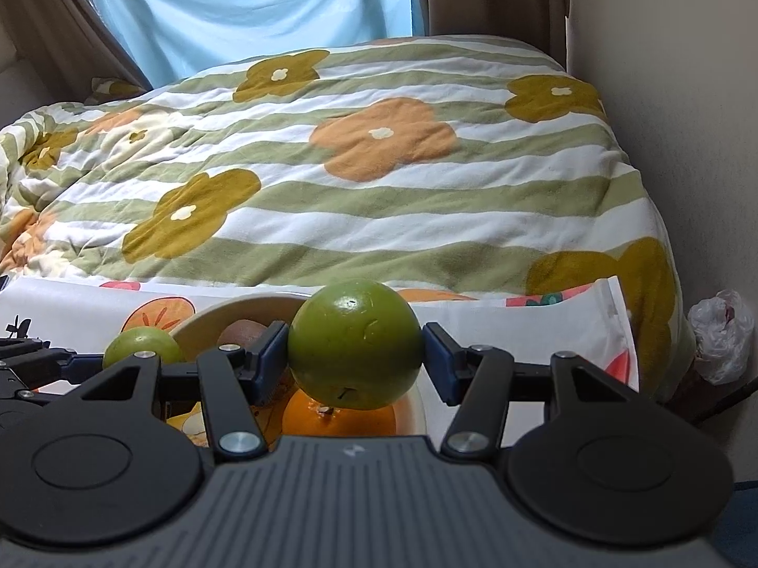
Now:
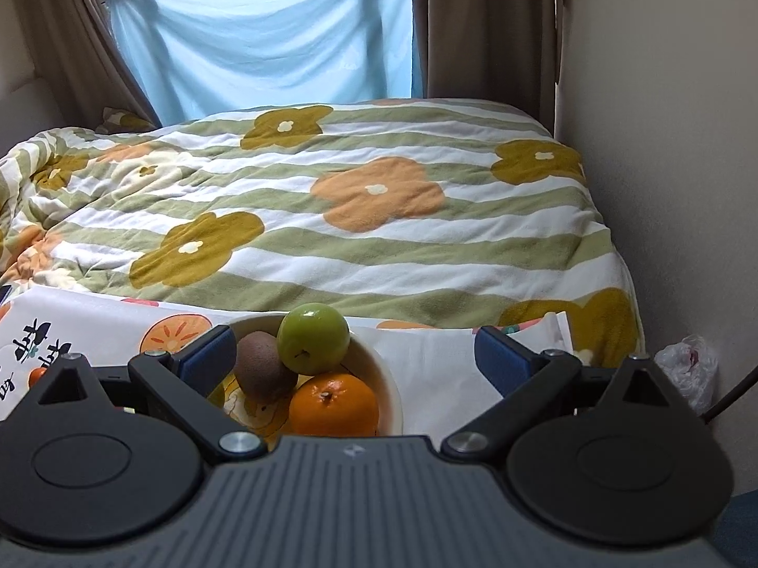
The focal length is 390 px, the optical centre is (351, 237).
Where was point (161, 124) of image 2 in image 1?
[151, 86]
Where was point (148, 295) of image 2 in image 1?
[140, 270]
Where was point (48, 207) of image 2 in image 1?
[39, 189]
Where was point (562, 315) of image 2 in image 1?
[615, 282]
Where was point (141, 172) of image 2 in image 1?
[131, 138]
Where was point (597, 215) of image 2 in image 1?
[624, 156]
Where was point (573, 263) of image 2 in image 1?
[603, 209]
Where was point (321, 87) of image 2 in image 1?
[315, 32]
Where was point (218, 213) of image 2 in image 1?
[211, 173]
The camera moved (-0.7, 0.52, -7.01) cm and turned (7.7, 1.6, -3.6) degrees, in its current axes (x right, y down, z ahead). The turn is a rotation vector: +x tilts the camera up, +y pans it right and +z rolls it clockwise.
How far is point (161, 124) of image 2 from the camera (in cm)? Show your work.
In image 1: (151, 86)
Lens distortion: too large to triangulate
Estimated depth ≈ 163.2 cm
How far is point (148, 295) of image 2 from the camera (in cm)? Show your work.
In image 1: (140, 270)
Lens distortion: too large to triangulate
Estimated depth ≈ 65.5 cm
